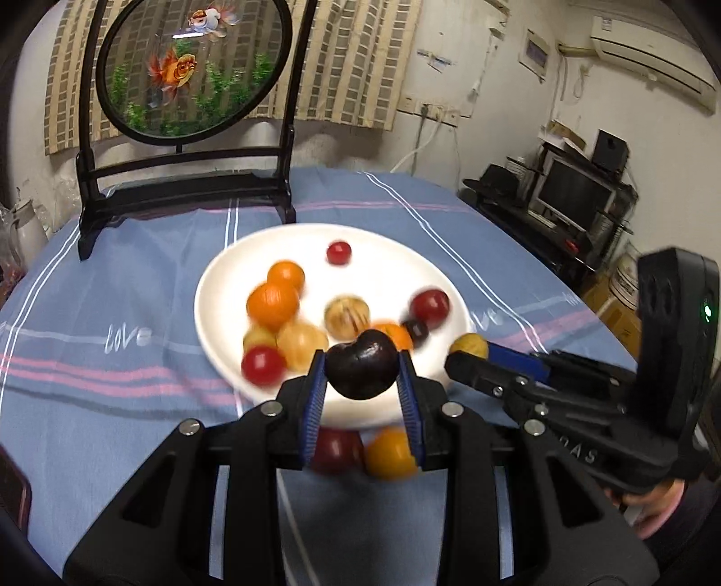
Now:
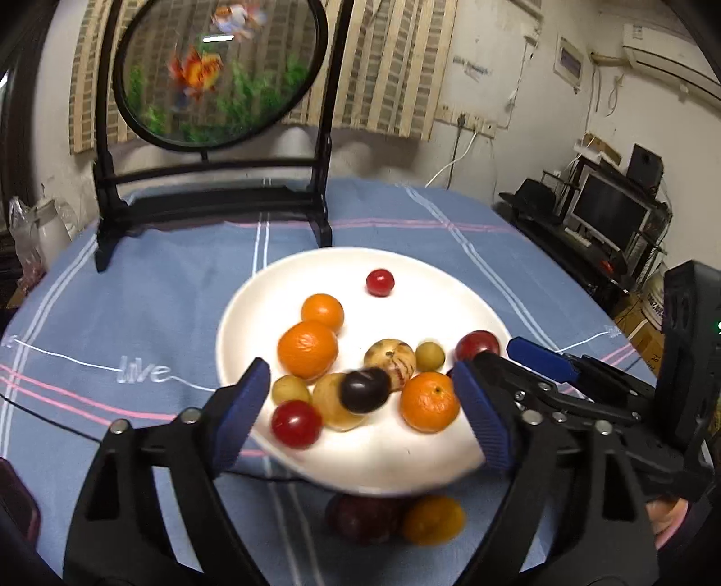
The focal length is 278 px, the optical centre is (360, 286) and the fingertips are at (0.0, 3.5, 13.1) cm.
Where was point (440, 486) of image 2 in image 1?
[396, 419]
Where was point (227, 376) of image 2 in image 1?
[204, 332]
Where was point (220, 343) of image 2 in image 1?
[197, 306]
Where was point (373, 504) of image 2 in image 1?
[337, 437]
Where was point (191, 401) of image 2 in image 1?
[174, 355]
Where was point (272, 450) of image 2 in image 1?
[241, 387]
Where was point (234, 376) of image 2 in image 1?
[211, 332]
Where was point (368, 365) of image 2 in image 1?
[327, 319]
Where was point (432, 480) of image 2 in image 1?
[388, 411]
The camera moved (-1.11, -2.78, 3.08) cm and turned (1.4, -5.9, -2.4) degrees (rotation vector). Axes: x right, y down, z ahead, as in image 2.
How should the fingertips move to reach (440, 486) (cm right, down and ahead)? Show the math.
Match in image 1: (396, 419)
Lens distortion: too large to triangulate
Depth by eye ~ 12.4 cm
Right of the camera ~ 4.6 cm
Down from the camera ~ 11.5 cm
From the fingertips = (right, down, depth) - fingertips = (4.6, 11.5, 12.4) - (0.0, 3.5, 13.1) = (4.6, 8.0, -0.7) cm
Between the fingers? no
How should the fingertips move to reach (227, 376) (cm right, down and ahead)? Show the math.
Match in image 1: (204, 332)
Lens distortion: too large to triangulate
Depth by eye ~ 16.1 cm
Right of the camera ~ -8.8 cm
Down from the camera ~ 5.9 cm
From the fingertips = (right, down, depth) - fingertips = (-8.8, 5.9, 16.1) - (0.0, 3.5, 13.1) = (-8.8, 2.4, 3.0) cm
Between the fingers? no
